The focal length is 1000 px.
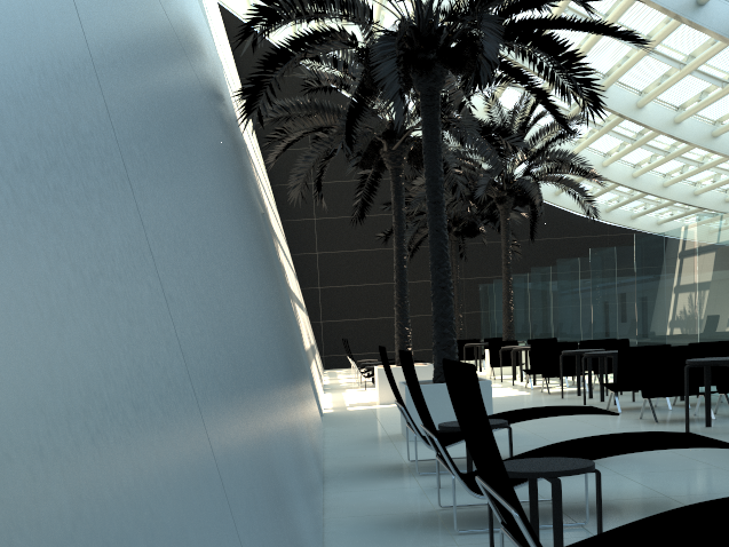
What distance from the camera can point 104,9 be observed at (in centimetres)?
323

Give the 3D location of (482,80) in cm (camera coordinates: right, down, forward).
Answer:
(116, -187, 1043)

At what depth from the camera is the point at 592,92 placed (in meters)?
11.8

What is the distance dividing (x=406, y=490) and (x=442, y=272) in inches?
179

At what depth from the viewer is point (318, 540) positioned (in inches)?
224

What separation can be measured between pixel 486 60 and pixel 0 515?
9.88 m

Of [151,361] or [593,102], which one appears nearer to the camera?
[151,361]

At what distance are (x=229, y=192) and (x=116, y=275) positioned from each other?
17.5 ft

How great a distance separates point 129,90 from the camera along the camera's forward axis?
10.6ft

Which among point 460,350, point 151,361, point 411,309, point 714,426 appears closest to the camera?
point 151,361

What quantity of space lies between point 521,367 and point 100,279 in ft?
66.6

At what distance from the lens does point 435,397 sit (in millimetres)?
11423

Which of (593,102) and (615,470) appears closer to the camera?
(615,470)

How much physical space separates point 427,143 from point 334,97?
2539cm

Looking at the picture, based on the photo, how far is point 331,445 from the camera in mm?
11433

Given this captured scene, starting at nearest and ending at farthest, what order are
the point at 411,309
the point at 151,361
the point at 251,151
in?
1. the point at 151,361
2. the point at 251,151
3. the point at 411,309

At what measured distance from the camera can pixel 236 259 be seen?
232 inches

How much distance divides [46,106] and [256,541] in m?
1.53

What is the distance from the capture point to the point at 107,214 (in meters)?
2.15

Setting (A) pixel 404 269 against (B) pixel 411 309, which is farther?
(B) pixel 411 309

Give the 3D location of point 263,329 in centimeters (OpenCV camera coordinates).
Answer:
(-66, 36, 654)

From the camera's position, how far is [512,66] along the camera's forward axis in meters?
13.0

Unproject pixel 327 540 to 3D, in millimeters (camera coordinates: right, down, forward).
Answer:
(-228, 1660, 6078)
